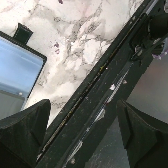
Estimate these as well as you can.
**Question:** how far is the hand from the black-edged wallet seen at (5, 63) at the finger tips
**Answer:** 14.6 cm.

